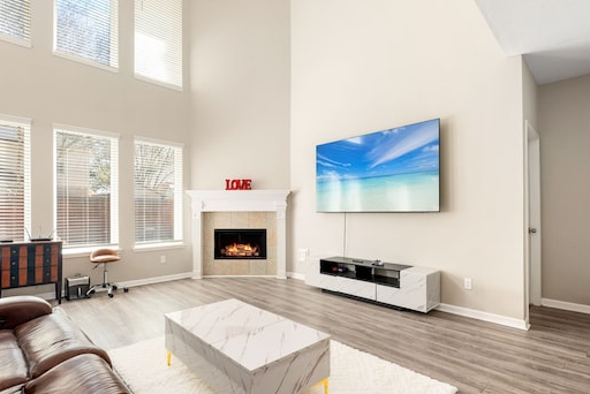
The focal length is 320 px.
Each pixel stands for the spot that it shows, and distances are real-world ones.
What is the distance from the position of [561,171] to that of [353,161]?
97.8 inches

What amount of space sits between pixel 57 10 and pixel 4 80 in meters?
1.32

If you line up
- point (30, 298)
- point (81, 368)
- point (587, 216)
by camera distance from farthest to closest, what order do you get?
point (587, 216)
point (30, 298)
point (81, 368)

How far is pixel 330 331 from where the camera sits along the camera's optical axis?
10.3 ft

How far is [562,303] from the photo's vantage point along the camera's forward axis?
151 inches

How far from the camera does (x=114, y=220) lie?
5.06m

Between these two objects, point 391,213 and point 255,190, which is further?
point 255,190

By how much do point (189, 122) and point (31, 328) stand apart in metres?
4.56

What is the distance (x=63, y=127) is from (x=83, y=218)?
133cm

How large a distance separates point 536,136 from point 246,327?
400cm

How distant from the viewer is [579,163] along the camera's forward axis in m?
3.79

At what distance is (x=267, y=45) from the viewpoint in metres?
5.80

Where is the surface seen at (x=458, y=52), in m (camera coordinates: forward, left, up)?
(3.75, -1.86, 1.65)

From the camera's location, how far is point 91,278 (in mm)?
4721

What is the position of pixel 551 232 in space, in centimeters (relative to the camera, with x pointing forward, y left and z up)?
(397, -316, -44)

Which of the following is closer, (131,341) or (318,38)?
(131,341)

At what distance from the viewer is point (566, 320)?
3.43 m

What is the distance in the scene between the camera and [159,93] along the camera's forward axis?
5.61m

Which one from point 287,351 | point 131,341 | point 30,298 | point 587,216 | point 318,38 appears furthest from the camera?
point 318,38

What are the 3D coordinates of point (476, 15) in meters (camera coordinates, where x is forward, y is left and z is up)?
(3.61, -1.99, 1.98)

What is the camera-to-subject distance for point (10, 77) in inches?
166

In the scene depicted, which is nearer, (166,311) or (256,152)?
(166,311)

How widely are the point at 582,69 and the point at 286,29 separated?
4.26 metres
